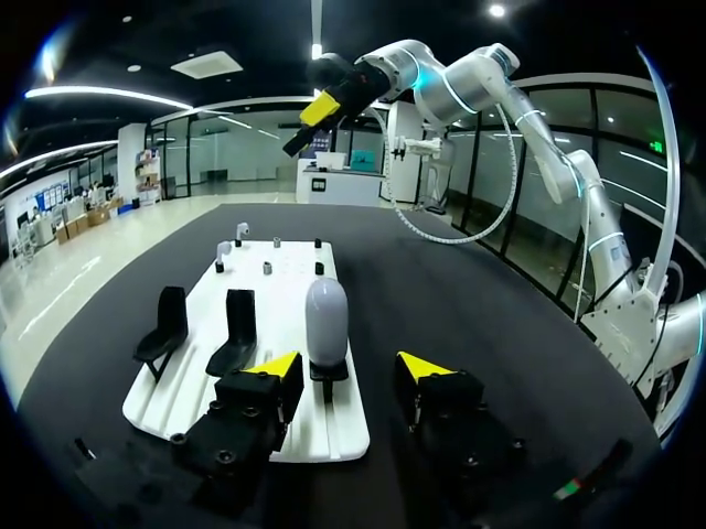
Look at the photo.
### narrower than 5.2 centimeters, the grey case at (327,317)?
yes

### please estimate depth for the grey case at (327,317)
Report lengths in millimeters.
Estimated at 111 millimeters.

